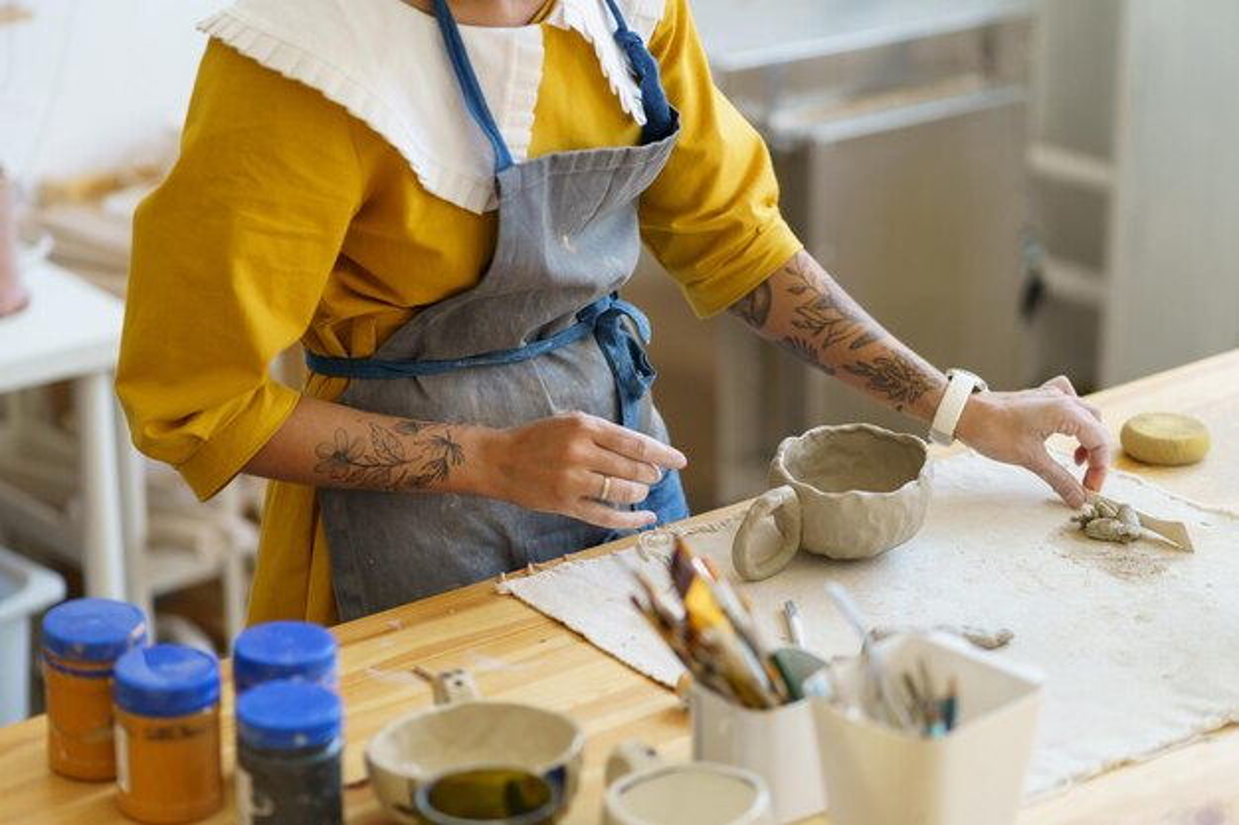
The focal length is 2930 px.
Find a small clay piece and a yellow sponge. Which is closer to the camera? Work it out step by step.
Small clay piece: at (954, 630), depth ≈ 200.2 cm
Yellow sponge: at (1164, 440), depth ≈ 229.6 cm
Depths: 200.2 < 229.6
Answer: small clay piece
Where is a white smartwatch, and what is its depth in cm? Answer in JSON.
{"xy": [954, 404], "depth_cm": 225.9}
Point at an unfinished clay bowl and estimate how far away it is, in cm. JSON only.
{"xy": [836, 497], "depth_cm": 207.8}
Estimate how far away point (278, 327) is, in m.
2.025
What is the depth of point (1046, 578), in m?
2.098
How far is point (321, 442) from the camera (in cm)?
208.5
